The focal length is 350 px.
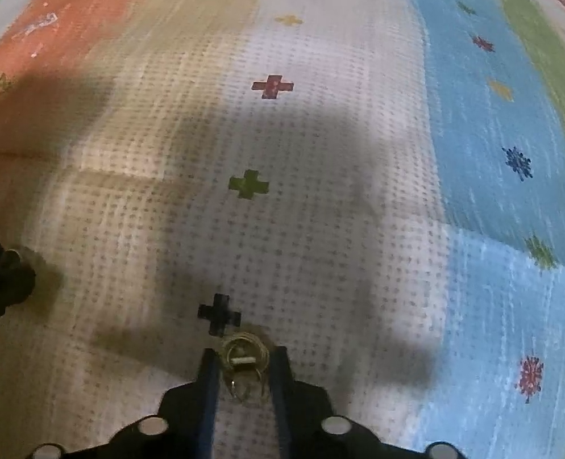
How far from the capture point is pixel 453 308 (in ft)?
0.416

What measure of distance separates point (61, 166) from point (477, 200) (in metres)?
0.197

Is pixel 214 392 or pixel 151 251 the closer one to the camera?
pixel 214 392

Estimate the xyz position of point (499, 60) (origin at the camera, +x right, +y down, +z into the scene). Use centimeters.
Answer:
(16.5, -13.3, 20.4)

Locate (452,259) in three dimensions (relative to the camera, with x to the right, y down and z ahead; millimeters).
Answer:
(72, 11, 134)

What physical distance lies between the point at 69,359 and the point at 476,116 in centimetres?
23.5

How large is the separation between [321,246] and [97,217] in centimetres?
9.2

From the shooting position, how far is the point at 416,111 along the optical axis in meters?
0.167

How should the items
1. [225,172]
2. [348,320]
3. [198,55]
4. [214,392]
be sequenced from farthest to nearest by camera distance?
1. [198,55]
2. [225,172]
3. [348,320]
4. [214,392]

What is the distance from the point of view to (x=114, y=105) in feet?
0.512

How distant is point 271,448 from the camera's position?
0.104 meters

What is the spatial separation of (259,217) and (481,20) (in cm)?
27.3

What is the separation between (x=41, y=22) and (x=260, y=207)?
0.234 meters

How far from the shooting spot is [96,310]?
0.118 meters

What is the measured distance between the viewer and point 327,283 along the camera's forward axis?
127mm

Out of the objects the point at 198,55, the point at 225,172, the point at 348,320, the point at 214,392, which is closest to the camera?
the point at 214,392

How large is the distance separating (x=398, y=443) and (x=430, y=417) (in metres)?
0.016

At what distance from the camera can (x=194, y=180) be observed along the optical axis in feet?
0.462

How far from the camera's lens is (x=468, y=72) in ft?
0.621

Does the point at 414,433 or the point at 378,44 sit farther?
the point at 378,44

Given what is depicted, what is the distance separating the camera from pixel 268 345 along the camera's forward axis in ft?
0.387

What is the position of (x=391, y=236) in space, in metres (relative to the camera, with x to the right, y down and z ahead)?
(0.044, 0.002, 0.136)

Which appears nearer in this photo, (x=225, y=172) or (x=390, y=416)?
(x=390, y=416)
